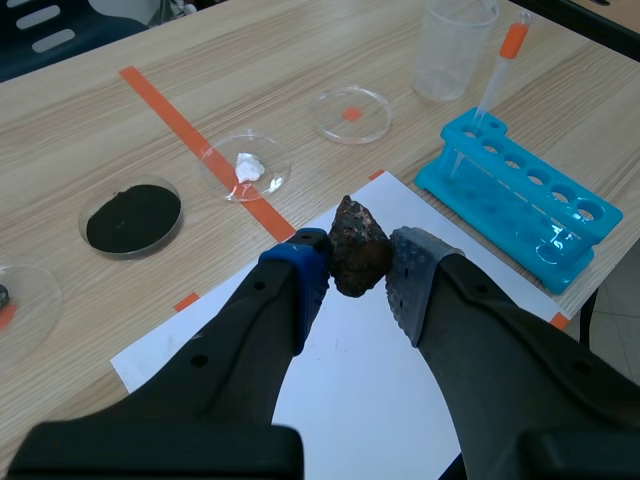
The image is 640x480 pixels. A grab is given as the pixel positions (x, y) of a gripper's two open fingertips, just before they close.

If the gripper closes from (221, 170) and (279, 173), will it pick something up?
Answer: Yes

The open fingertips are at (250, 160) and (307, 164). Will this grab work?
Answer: No

